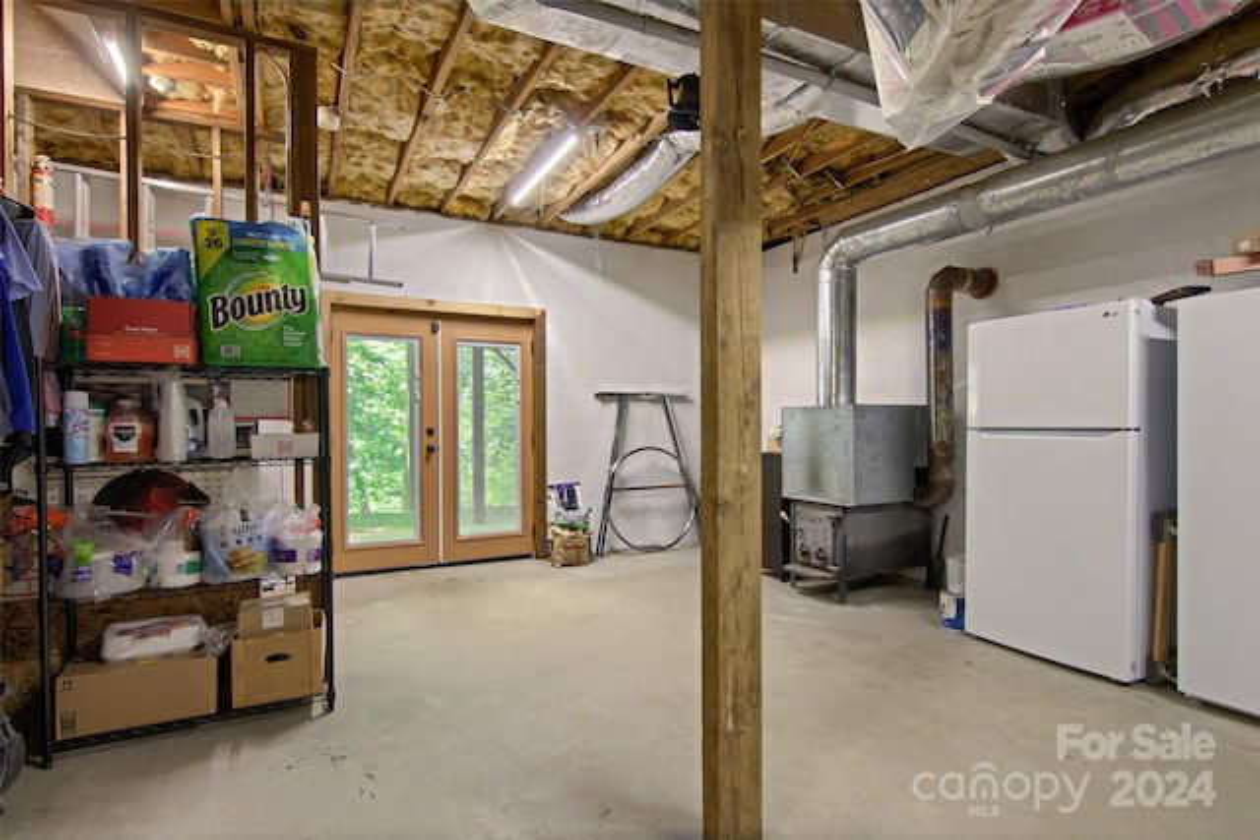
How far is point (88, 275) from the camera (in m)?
2.281
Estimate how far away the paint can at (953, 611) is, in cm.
349.2
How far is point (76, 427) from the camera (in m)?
2.197
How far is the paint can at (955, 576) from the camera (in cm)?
356.1
